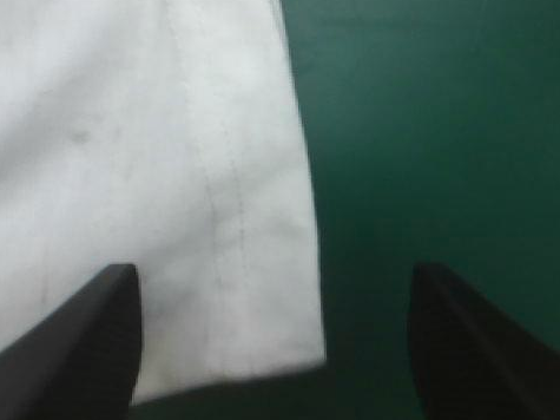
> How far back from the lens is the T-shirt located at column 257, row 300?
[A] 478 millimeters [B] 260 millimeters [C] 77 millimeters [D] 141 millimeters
D
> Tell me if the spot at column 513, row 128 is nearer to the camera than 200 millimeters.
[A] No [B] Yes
B
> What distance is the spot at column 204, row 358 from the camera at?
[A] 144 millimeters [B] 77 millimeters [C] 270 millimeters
A
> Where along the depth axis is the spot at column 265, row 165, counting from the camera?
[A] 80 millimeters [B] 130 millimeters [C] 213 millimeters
B
